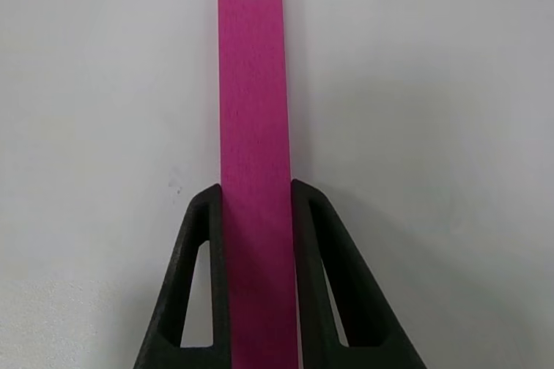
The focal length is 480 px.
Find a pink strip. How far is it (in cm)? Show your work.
Position in the image: (253, 74)
Endpoints: (223, 196), (289, 193)
Size in the image = sqrt((289 - 223)^2 + (196 - 193)^2) = 66 px
Real size: about 1.6 cm
Depth = focal length * real size / size in the image = 480 * 1.6 / 66 = 11.6 cm
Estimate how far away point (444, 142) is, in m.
0.125
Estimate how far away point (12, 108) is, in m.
0.137
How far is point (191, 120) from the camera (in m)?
0.132
